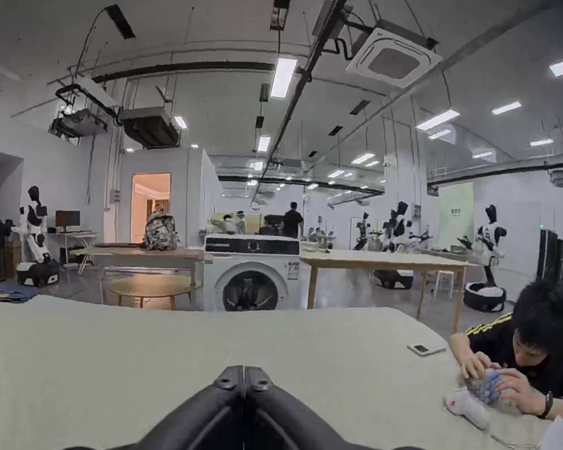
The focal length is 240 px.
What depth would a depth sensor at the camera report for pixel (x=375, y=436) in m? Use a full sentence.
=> Measured from the camera, pixel (x=375, y=436) is 0.29 metres away.
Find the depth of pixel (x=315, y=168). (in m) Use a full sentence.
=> The picture puts pixel (x=315, y=168) at a depth of 7.78 metres.
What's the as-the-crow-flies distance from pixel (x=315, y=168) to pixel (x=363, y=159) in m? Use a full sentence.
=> Between pixel (x=315, y=168) and pixel (x=363, y=159), the distance is 1.67 metres.
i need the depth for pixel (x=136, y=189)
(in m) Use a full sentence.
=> Pixel (x=136, y=189) lies at roughly 5.88 metres from the camera.
